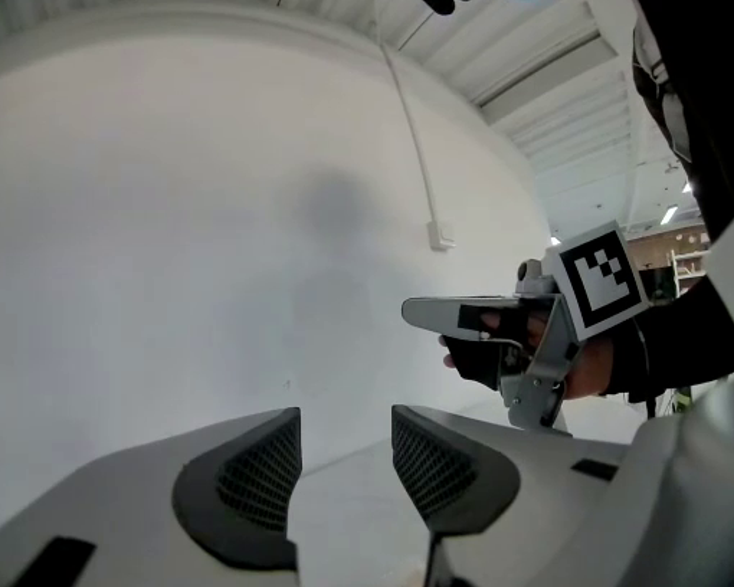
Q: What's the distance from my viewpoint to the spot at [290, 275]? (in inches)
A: Approximately 17.3in.
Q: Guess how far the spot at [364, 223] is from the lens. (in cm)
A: 56.2cm from the camera.
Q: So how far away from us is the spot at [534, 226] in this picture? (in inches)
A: It's 56.5in away.
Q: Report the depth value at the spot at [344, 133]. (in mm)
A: It's 569mm away.
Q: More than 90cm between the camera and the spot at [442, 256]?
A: no
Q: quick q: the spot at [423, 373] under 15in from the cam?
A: no
